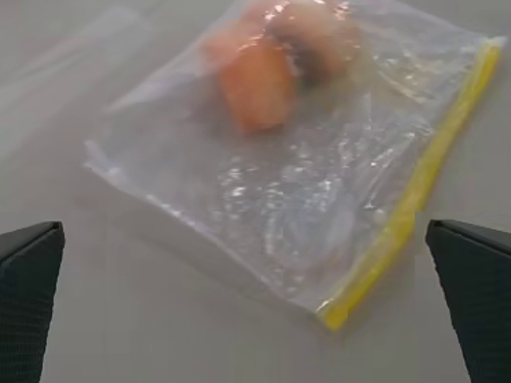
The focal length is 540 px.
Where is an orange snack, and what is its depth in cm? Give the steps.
Position in the image: (257, 83)
Edge pixels: (221, 90), (286, 62)
Size in the image = sqrt((286 - 221)^2 + (90 - 62)^2) = 71 px
Real size ≈ 3.8 cm
Distance = focal length * real size / size in the image = 540 * 3.8 / 71 = 28.9 cm
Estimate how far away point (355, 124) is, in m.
0.269
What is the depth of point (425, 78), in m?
0.288
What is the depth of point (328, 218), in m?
0.231
